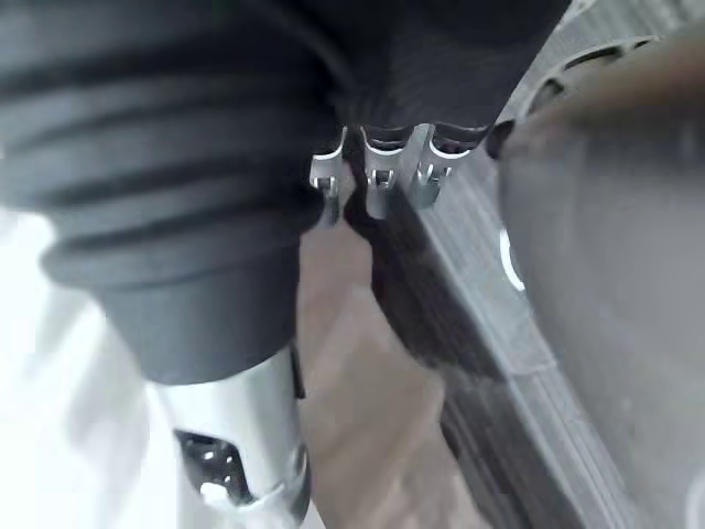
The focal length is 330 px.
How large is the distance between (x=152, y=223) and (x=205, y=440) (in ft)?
0.13

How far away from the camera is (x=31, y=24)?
0.04m

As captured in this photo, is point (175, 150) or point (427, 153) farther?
point (427, 153)

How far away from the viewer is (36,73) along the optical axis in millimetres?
42

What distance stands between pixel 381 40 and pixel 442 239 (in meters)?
0.61

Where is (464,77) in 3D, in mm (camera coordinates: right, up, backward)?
(29, 48, -81)

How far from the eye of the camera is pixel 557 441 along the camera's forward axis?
23.89 inches

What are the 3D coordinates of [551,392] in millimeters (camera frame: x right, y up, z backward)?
(387, -217, -618)

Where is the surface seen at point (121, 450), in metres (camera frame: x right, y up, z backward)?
(-0.123, -0.097, -0.185)

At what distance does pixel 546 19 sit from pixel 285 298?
0.261ft

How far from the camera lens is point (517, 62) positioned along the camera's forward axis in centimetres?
8.0

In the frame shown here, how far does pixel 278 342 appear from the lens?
0.07 m

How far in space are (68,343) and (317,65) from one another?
0.723 ft

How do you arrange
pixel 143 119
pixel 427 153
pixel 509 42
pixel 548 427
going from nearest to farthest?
1. pixel 143 119
2. pixel 509 42
3. pixel 427 153
4. pixel 548 427

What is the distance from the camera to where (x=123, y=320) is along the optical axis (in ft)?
0.20

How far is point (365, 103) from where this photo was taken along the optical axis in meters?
0.08

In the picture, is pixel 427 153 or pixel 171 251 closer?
pixel 171 251

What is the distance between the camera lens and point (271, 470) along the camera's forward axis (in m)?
0.07

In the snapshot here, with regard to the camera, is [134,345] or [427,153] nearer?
[134,345]

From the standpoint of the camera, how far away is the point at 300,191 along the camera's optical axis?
0.06 m

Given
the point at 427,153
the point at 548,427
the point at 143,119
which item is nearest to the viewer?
the point at 143,119

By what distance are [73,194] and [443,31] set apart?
0.07 m

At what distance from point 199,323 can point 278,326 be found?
0.01m
